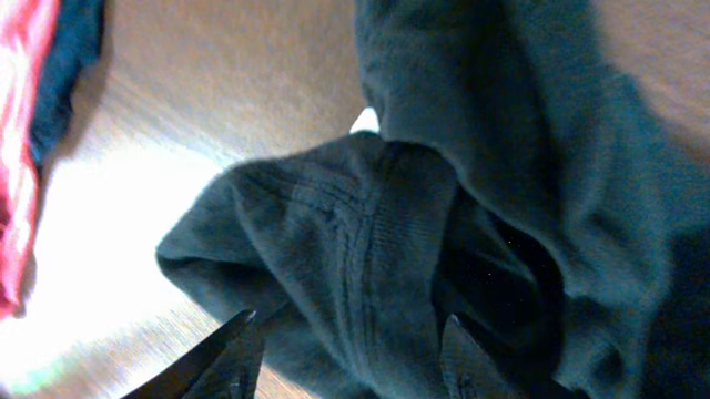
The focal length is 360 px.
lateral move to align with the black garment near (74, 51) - Left: 21.5 centimeters
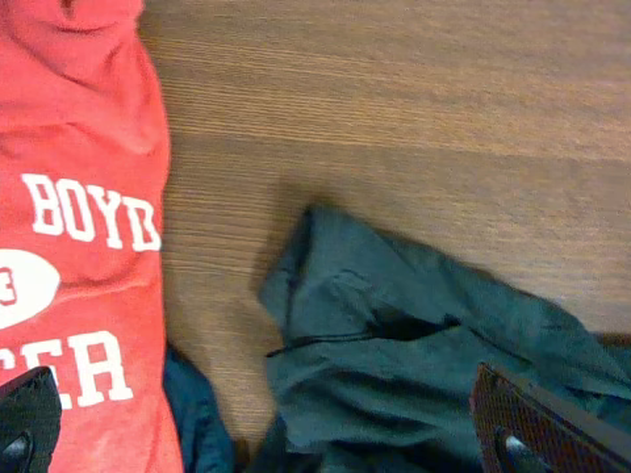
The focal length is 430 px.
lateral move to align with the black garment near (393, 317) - Right: 9.4 centimeters
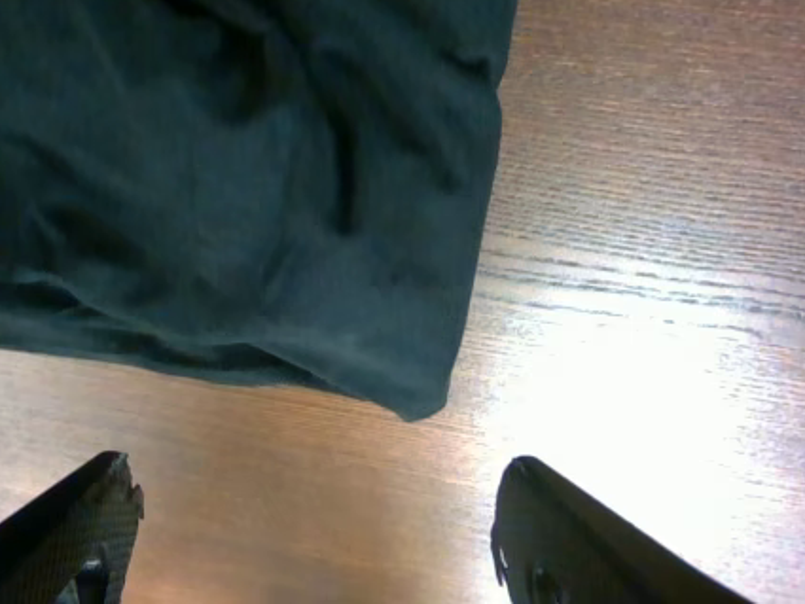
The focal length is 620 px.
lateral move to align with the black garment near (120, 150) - Left: 6.7 centimeters
